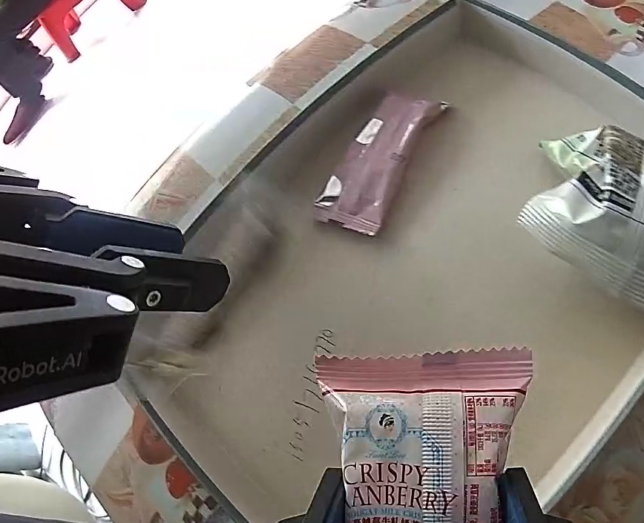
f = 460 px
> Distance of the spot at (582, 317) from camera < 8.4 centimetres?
Nope.
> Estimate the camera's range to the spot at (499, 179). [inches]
8.3 inches.
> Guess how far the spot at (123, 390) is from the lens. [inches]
9.4 inches.
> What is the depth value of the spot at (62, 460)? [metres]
0.855 metres.
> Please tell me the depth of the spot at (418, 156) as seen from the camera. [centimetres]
22.6 centimetres.
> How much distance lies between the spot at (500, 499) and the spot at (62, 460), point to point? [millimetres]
1064 millimetres.
